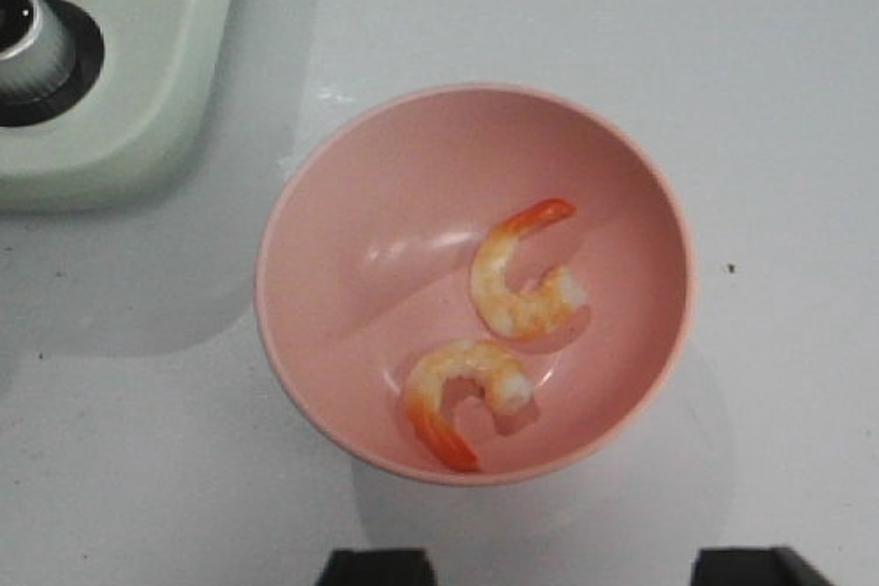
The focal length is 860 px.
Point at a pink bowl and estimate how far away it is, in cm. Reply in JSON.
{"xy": [378, 224], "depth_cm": 30.6}
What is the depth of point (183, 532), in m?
0.301
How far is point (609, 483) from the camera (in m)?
0.307
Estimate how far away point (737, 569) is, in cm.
10.6
